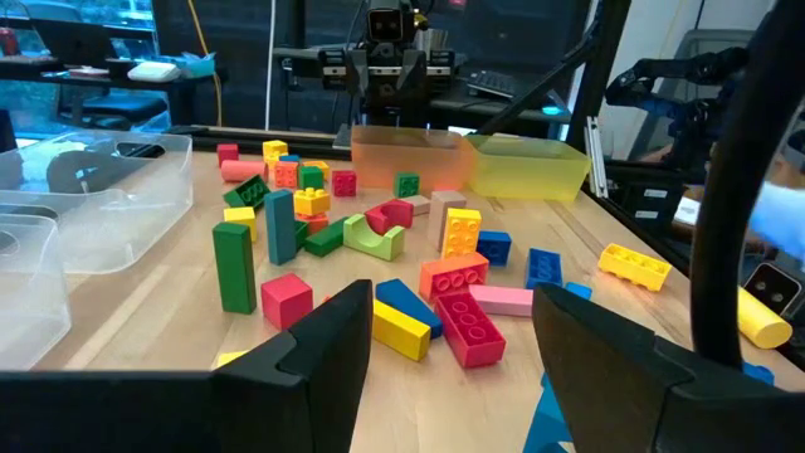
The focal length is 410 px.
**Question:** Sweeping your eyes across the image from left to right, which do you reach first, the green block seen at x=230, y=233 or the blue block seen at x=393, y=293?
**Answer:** the green block

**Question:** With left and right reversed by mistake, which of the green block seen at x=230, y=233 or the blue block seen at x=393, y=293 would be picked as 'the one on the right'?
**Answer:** the green block

